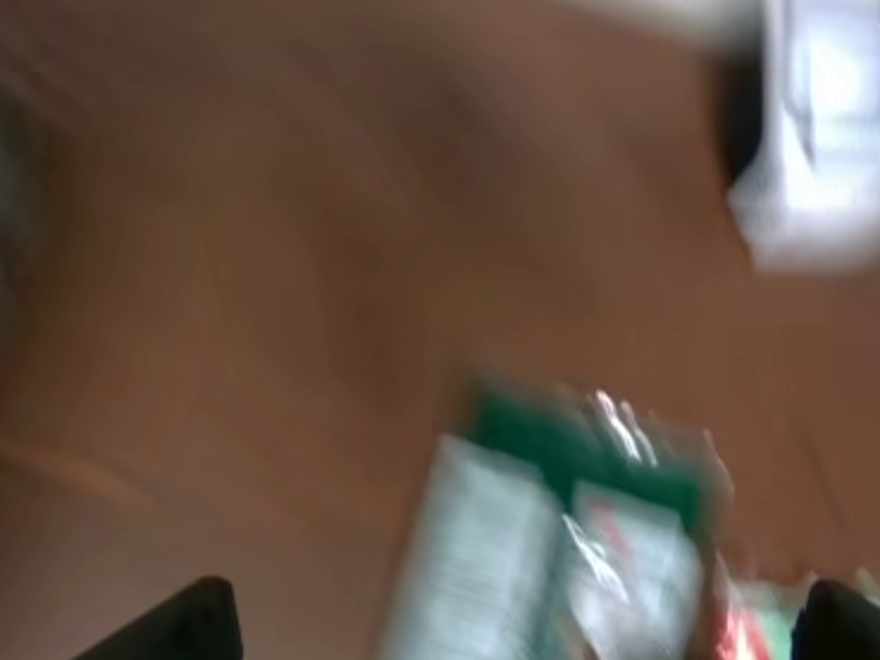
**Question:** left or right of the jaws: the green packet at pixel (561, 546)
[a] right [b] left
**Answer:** a

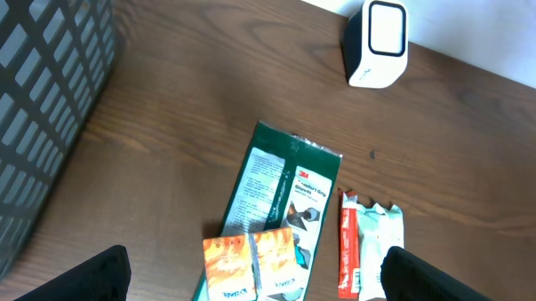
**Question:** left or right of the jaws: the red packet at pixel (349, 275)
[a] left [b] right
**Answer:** b

